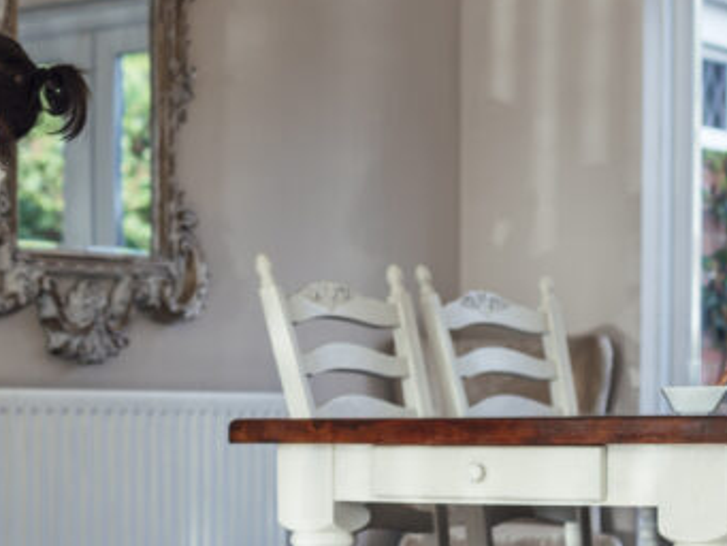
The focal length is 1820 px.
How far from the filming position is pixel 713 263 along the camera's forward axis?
5.37 metres

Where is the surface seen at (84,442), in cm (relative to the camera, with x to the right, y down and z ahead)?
(-64, 39, 417)

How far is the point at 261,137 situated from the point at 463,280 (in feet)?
3.49

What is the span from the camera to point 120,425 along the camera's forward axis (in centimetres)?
429

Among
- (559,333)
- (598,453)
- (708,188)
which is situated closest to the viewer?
(598,453)

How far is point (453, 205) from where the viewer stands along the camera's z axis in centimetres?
575

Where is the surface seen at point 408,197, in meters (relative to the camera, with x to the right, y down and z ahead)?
(0.14, -0.23, 5.54)

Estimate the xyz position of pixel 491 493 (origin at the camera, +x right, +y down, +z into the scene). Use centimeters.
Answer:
(18, 30, 251)

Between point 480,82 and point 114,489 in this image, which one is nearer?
point 114,489

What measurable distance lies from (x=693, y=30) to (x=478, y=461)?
314 centimetres

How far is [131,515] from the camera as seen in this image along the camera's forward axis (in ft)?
14.2

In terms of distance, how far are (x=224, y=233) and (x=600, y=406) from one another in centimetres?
120

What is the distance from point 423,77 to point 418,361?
2.12 m

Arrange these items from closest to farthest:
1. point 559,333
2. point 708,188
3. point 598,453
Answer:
point 598,453
point 559,333
point 708,188

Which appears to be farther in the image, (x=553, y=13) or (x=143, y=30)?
(x=553, y=13)

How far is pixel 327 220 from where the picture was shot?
5.22 m

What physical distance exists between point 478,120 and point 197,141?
4.31 feet

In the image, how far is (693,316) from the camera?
5.34 metres

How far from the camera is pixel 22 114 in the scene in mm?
2431

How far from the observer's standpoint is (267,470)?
4793 millimetres

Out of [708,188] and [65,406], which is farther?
[708,188]

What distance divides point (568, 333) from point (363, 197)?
2.45 feet

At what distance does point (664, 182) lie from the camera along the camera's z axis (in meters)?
5.41
